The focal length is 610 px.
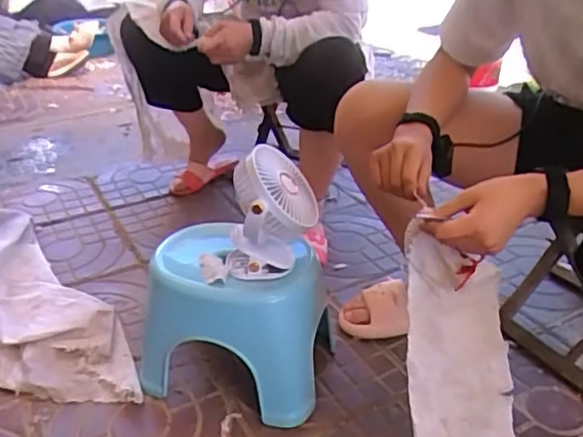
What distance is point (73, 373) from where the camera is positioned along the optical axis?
43.71 inches

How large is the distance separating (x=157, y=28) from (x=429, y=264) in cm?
89.2

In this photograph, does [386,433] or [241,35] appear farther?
[241,35]

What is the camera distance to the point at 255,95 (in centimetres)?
159.4

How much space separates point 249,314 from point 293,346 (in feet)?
0.29

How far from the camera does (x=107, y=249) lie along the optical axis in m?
1.55

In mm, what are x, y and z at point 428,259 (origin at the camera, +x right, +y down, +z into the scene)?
(173, 51, 773)

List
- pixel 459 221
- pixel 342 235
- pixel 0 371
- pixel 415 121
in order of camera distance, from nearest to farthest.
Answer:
pixel 459 221, pixel 415 121, pixel 0 371, pixel 342 235

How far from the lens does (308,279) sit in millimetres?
990

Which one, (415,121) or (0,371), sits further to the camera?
(0,371)

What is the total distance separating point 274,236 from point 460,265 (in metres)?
0.31

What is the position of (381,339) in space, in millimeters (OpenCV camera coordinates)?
(175, 236, 1194)

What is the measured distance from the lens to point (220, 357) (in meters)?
1.15

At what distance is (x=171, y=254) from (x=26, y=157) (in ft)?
4.31

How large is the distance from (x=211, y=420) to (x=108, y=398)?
0.617 ft

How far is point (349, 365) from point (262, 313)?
0.29m

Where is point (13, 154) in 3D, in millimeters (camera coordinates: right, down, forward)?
(-953, -220, 2047)

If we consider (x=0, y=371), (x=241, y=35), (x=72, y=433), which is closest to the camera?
(x=72, y=433)

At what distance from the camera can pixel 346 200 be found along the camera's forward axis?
178.4 cm

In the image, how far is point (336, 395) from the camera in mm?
1093

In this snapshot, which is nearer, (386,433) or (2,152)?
(386,433)

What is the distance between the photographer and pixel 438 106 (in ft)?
3.45

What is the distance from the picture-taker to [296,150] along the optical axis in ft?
6.47
